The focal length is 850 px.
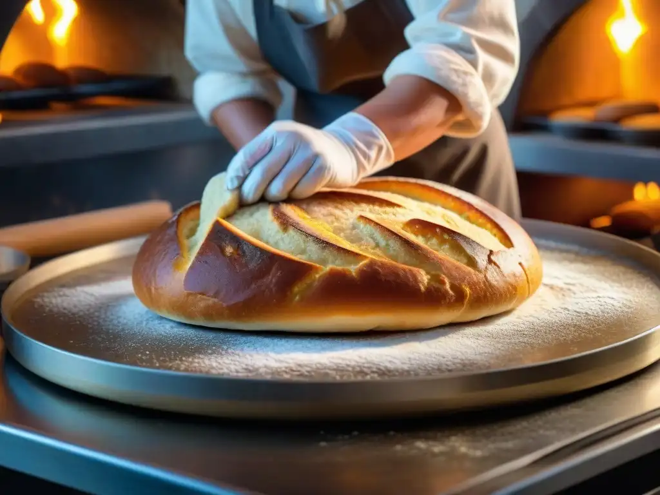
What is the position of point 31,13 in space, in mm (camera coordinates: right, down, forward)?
(-1020, -799, 2906)

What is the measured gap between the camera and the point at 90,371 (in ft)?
2.60

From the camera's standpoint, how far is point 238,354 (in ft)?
2.78

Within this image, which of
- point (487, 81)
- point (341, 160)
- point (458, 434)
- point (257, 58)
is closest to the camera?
point (458, 434)

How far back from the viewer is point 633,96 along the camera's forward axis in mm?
3066

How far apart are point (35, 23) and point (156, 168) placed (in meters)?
0.67

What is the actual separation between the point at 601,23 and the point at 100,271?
90.5 inches

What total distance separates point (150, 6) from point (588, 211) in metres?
1.81

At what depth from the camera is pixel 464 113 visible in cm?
136

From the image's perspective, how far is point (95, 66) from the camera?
321 centimetres

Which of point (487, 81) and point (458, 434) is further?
point (487, 81)

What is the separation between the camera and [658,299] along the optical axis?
1.02 metres

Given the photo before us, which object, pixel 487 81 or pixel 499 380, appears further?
pixel 487 81

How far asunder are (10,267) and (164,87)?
2.23 meters

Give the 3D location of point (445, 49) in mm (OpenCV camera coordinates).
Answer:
(177, -303, 1298)

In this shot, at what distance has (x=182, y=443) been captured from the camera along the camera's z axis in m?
0.72

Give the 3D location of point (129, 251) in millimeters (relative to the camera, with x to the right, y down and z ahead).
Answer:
(-312, 6, 1320)

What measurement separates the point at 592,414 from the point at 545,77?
228cm

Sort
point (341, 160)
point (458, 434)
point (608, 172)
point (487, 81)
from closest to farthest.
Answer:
point (458, 434) → point (341, 160) → point (487, 81) → point (608, 172)

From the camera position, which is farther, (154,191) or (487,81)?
(154,191)

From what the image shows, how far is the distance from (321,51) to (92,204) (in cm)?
164

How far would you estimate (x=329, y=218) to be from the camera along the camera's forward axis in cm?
105

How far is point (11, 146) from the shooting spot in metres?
2.42
